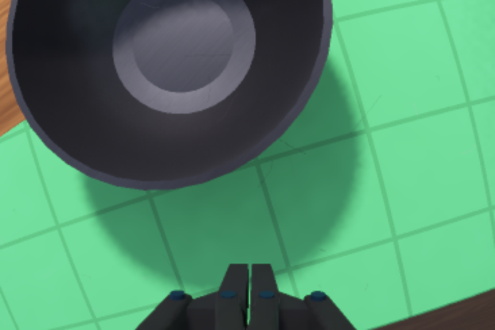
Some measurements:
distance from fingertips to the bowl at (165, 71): 97 millimeters
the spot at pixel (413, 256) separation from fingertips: 81 millimeters
